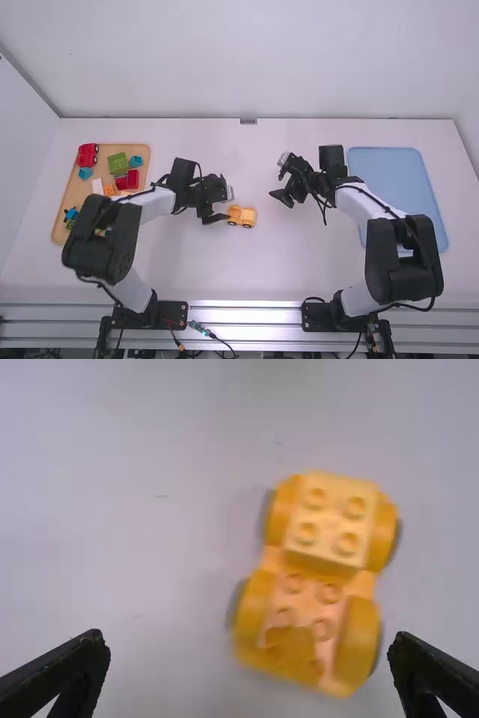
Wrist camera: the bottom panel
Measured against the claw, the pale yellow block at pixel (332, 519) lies right.
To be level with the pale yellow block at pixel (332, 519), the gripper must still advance 0.043 m.
